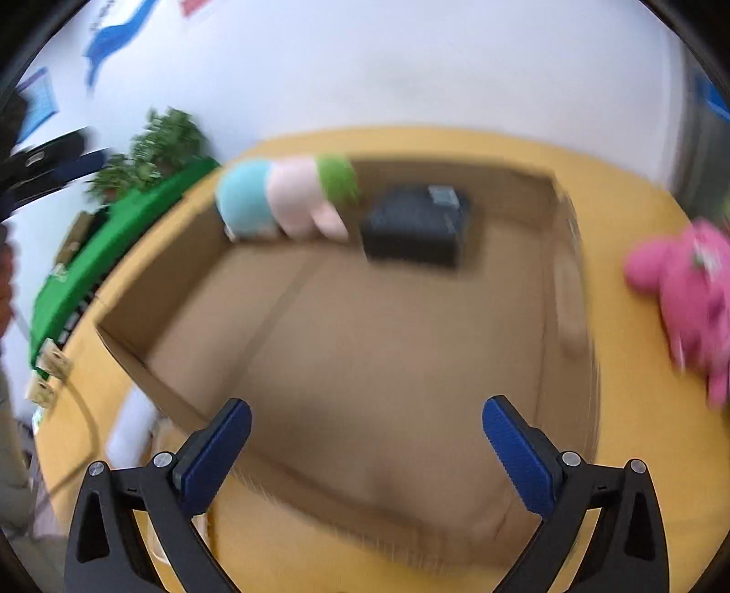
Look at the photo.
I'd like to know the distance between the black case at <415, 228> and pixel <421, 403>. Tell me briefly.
Around 143 mm, point to point.
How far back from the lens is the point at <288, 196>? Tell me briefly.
About 250 mm from the camera.
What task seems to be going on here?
The gripper seems to be about to pick up or sort items in a cardboard box.
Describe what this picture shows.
An open gripper with blue pads is over a shallow cardboard box on a yellow table, with a blue, pink and green plush and a black box-shaped object inside and a bright pink plush off to the right.
